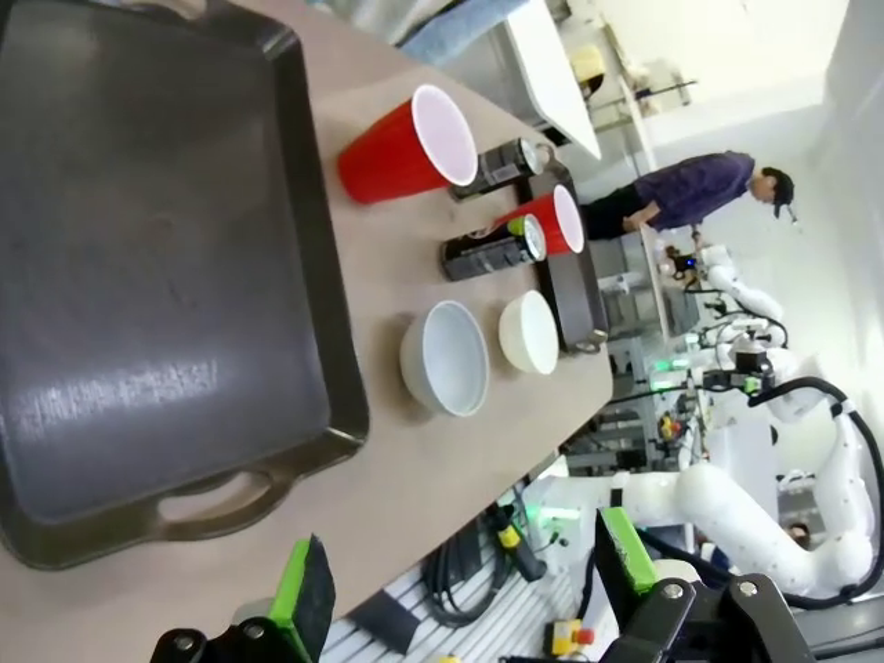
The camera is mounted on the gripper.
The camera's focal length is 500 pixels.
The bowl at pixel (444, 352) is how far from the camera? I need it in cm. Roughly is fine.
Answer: 52 cm
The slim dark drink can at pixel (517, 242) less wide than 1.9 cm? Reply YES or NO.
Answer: NO
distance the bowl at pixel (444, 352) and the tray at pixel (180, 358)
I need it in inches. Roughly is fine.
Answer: 11 in
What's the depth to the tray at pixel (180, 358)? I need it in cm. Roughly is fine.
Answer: 29 cm
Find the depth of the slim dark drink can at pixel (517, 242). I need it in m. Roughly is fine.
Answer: 0.51 m
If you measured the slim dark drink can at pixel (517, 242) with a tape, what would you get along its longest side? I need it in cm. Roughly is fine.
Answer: 12 cm
